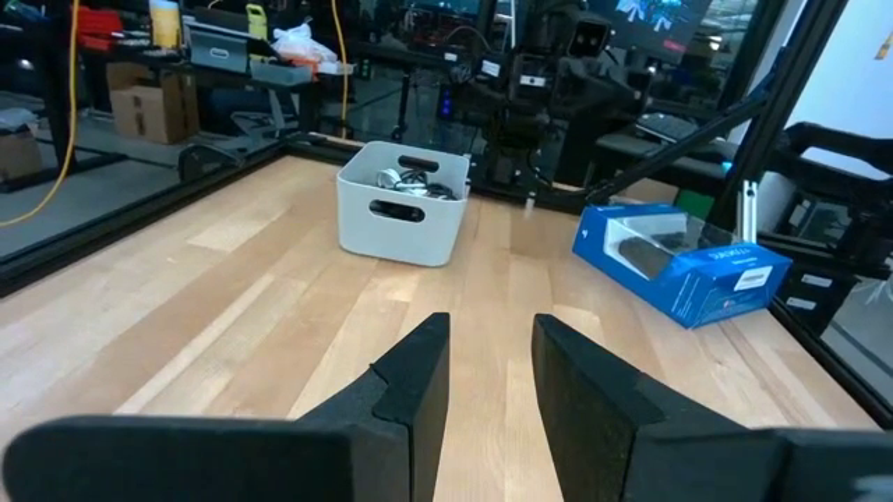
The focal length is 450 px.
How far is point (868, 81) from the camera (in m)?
2.048
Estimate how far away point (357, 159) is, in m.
0.539
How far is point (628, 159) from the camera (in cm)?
108.6
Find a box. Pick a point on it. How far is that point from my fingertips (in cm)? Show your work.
Where the fingertips would meet: pixel (492, 334), depth ≈ 11.0 cm
Box: pixel (708, 278), depth ≈ 45.5 cm
Forward = object depth - fingertip depth = 45.5 - 11.0 = 34.5 cm
Right of the fingertips ≈ 25.1 cm
Down from the fingertips ≈ 0.4 cm
Distance = √(forward² + right² + down²) = √(34.5² + 25.1² + 0.4²) = 42.7 cm
